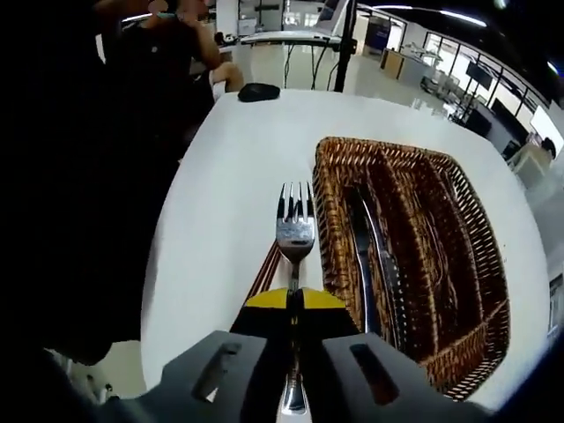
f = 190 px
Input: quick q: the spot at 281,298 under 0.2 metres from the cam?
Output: Yes.
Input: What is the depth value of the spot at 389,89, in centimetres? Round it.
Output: ~274 centimetres.
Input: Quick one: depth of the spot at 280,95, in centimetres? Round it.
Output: ~39 centimetres.
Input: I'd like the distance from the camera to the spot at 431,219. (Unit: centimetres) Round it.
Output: ~20 centimetres.
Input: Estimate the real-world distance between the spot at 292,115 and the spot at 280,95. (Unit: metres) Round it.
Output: ~0.11 metres.
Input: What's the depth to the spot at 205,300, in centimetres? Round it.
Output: ~15 centimetres.
